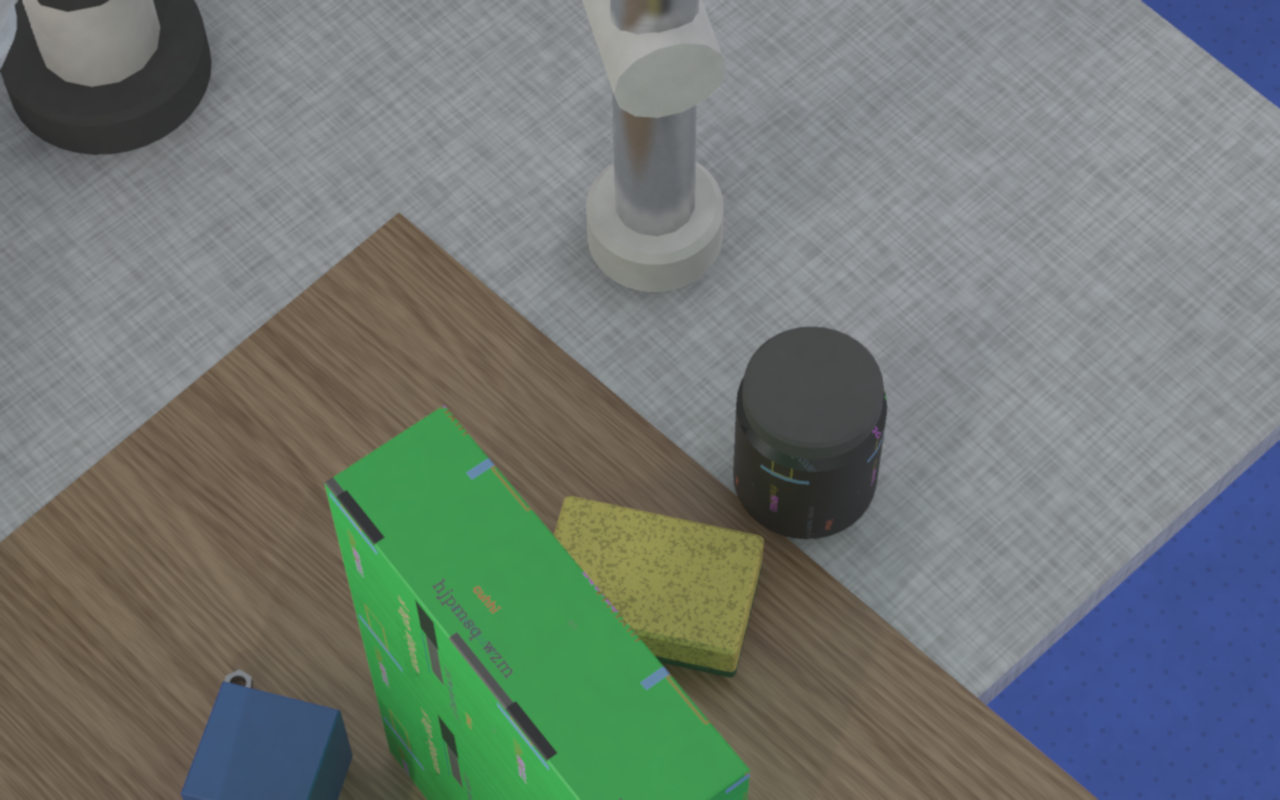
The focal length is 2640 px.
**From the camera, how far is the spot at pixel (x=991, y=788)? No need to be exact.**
Approximately 1.3 m.

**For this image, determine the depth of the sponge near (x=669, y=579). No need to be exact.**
Approximately 1.3 m.

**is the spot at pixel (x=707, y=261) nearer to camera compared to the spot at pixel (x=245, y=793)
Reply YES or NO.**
NO.

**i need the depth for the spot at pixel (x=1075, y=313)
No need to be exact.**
Approximately 1.4 m.

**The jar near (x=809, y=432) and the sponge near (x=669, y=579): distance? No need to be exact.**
Approximately 0.1 m.

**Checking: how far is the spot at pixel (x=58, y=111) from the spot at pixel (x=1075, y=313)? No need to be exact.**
Approximately 0.6 m.

